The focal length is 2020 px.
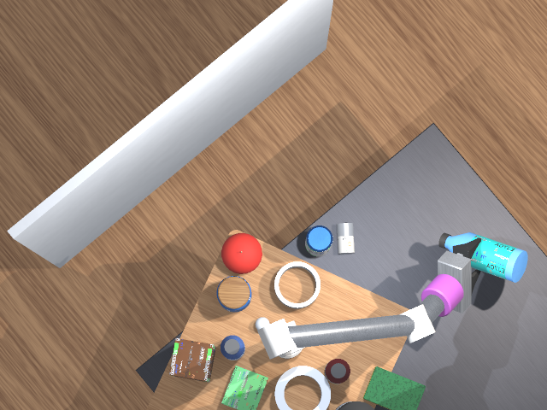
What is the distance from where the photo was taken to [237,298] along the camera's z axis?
4.018m

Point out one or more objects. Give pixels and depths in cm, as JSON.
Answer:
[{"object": "jar", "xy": [234, 294], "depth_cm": 401.9}, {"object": "sponge", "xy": [393, 390], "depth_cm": 406.8}]

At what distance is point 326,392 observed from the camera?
13.306ft

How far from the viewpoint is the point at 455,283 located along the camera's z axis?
12.617 feet

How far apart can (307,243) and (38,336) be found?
98.0 cm

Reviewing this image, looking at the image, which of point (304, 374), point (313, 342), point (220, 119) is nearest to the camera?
point (313, 342)

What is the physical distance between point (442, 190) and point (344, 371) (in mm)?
441

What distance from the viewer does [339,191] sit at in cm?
476.0

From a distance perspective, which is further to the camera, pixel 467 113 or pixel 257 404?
pixel 467 113

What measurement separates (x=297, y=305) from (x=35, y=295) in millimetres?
898

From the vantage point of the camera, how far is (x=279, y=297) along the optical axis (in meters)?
4.074

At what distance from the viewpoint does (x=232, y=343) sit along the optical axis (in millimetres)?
3972

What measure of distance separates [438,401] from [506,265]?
0.368 m

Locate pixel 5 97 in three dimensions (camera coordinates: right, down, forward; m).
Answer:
(-0.635, -0.254, 4.782)

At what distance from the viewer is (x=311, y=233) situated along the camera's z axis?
4.001 m

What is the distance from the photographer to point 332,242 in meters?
4.003

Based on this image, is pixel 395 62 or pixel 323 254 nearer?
pixel 323 254

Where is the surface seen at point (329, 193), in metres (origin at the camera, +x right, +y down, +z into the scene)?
(0.132, -0.027, 4.760)
